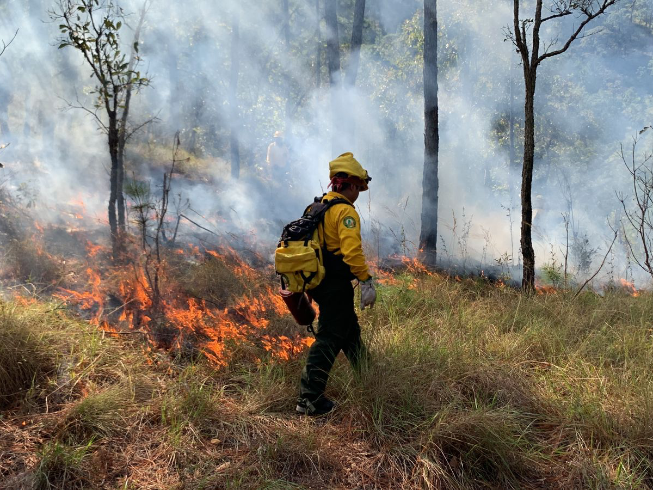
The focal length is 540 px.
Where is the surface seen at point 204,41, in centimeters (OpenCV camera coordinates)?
(-486, -811, 2161)

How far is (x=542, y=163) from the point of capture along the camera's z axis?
2827cm

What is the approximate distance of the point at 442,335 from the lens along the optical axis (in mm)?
4154

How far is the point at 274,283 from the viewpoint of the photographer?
563 centimetres

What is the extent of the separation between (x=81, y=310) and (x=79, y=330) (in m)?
0.94

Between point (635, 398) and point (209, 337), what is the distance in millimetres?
2952

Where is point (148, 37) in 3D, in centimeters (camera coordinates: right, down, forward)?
(-623, -725, 1889)

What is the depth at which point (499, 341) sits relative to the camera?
13.5 feet

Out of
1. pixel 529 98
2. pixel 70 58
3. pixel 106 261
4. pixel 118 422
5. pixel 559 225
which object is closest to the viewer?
pixel 118 422

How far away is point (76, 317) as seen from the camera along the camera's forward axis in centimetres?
460

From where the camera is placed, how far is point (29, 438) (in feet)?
9.67

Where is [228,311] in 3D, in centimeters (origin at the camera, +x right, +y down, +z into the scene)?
(-90, 61, 493)

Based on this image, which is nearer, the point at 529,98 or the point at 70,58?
the point at 529,98

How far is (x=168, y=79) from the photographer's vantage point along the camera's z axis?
20.0 metres

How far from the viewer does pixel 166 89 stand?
2069cm

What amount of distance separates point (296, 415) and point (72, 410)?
1295 millimetres

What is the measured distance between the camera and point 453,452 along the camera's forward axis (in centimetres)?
291

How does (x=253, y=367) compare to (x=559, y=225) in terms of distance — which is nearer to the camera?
(x=253, y=367)

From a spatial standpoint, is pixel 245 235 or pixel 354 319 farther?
pixel 245 235

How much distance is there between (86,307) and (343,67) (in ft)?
66.2

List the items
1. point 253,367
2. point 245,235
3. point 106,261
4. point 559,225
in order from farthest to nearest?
point 559,225
point 245,235
point 106,261
point 253,367

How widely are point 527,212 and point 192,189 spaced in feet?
33.0

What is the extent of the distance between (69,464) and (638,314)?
4600mm
